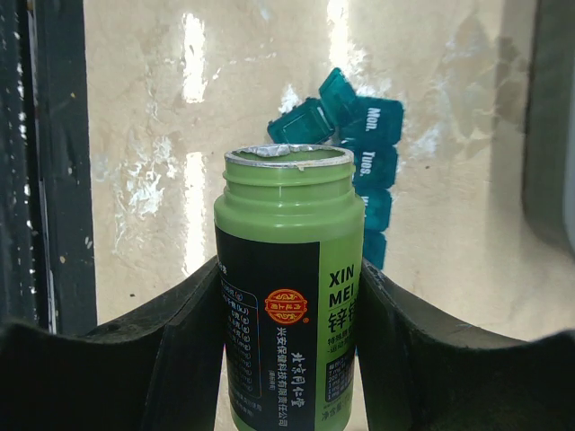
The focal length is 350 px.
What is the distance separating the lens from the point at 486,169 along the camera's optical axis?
255mm

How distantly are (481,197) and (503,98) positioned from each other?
0.238ft

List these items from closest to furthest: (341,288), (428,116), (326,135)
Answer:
(341,288)
(326,135)
(428,116)

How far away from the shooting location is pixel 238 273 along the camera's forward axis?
10.5 centimetres

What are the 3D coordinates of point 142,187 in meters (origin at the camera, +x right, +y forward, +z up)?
(-0.107, 0.248, 0.024)

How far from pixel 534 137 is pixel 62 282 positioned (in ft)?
1.142

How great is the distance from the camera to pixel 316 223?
95 millimetres

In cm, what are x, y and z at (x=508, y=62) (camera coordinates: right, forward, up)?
(15.1, 24.8, 11.2)

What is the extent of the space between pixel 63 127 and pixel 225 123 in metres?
0.114

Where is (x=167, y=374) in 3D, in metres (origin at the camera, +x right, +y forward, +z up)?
(-0.026, 0.072, -0.032)

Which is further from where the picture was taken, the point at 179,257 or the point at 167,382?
the point at 179,257

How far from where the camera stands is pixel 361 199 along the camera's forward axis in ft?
0.358

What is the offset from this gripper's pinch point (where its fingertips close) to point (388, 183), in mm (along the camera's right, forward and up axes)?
(63, 81, 42)

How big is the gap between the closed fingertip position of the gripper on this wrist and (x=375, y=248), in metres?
0.101

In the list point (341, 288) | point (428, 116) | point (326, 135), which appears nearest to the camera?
point (341, 288)

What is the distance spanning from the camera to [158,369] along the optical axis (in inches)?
2.66

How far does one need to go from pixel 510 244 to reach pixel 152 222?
263 millimetres

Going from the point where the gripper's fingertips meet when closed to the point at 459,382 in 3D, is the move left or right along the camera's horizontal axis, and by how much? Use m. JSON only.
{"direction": "right", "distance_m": 0.027}

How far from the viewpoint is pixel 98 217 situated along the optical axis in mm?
249

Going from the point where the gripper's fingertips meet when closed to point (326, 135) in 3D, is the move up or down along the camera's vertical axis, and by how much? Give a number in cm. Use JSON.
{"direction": "up", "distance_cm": 7.3}

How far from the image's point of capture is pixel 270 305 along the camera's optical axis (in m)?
0.103

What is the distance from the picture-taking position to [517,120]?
25.2cm

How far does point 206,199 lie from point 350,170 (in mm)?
169

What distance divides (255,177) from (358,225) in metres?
0.034

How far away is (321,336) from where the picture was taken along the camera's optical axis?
0.107 m

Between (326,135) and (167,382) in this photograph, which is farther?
(326,135)

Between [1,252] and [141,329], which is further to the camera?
[1,252]
